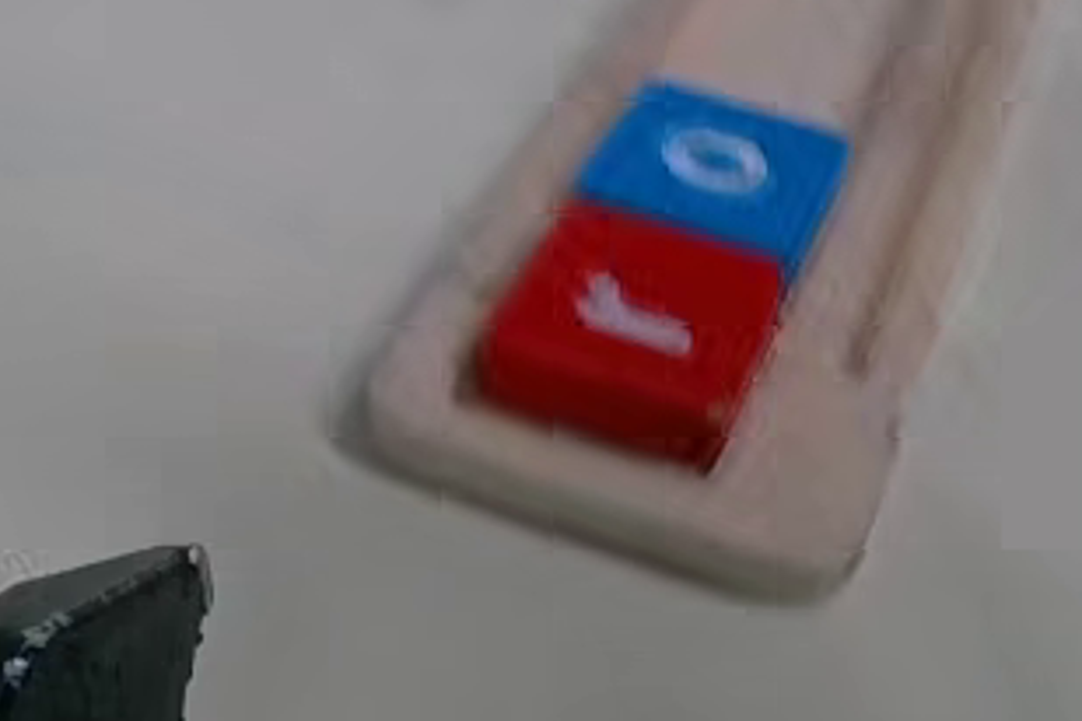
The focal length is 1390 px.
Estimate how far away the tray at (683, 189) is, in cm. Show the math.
Physical span ≈ 6.2 cm
Edges: (526, 134), (952, 284)
Span in pixels = √((952 − 526)² + (284 − 134)²) = 452 px
Depth = focal length × physical span ÷ span in pixels = 1390 × 6.2 ÷ 452 = 19.1 cm
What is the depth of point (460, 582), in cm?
14.8
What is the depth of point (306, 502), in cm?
15.4
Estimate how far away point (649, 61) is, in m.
0.211
